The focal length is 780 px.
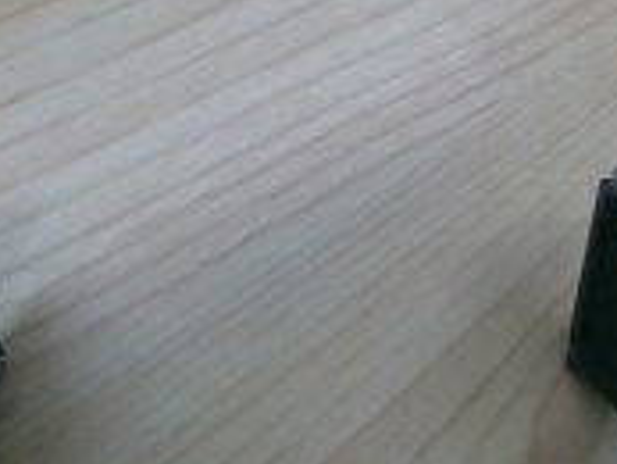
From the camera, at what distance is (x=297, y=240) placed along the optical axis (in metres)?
0.11

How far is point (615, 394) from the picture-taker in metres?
0.09

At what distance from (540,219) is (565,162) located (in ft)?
0.04

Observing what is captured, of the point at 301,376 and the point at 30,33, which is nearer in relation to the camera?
the point at 301,376

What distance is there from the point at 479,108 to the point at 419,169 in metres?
0.01

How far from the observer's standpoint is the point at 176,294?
107 millimetres

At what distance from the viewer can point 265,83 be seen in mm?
123

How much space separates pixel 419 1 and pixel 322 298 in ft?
0.18

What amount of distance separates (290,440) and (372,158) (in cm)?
4.4

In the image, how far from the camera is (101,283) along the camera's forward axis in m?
0.11

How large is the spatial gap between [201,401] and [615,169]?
70 millimetres

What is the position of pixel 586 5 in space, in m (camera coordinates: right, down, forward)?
(0.046, -0.038, 0.135)

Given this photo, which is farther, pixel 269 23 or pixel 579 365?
pixel 269 23

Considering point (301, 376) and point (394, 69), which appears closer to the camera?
point (301, 376)

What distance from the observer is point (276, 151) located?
11.8 centimetres

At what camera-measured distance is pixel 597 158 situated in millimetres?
121

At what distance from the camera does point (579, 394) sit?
106 millimetres

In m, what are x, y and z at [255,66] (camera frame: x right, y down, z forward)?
(-0.009, -0.027, 0.124)

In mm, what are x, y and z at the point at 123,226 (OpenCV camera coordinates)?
(-27, -1, 111)

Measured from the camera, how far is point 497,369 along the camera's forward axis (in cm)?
10.6
